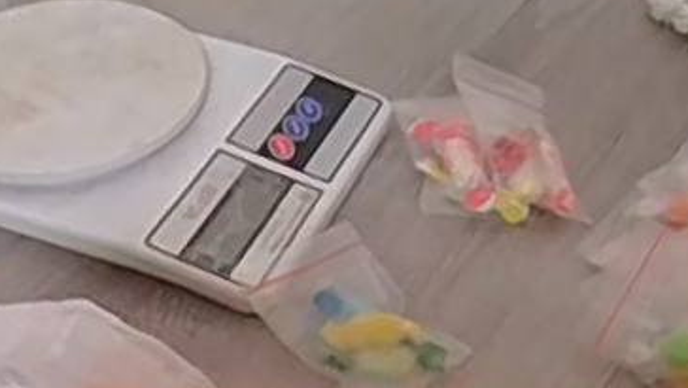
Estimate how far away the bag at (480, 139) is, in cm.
55.2
